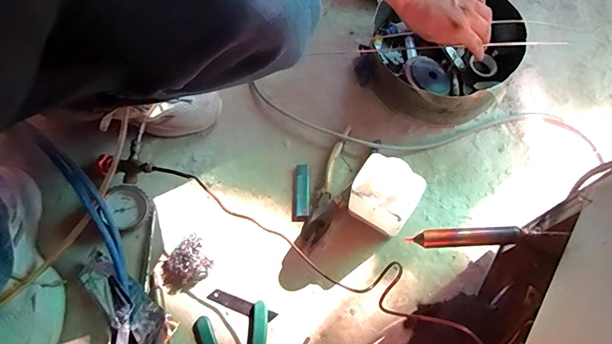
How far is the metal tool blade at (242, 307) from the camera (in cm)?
55.8
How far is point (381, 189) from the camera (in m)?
0.52
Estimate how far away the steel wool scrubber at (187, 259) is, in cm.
56.5
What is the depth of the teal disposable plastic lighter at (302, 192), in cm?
61.5
